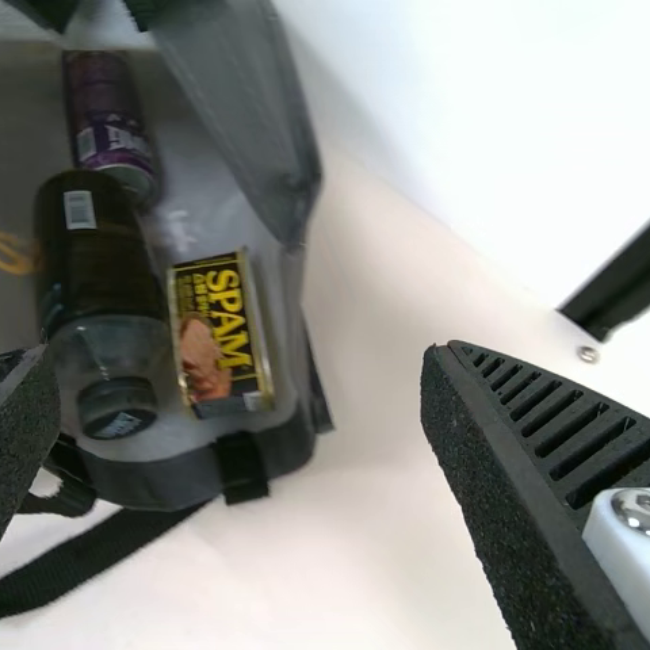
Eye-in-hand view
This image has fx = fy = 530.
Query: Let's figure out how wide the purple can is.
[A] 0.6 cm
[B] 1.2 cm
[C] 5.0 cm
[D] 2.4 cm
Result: [C] 5.0 cm
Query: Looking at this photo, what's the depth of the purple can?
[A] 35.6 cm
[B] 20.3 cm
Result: [A] 35.6 cm
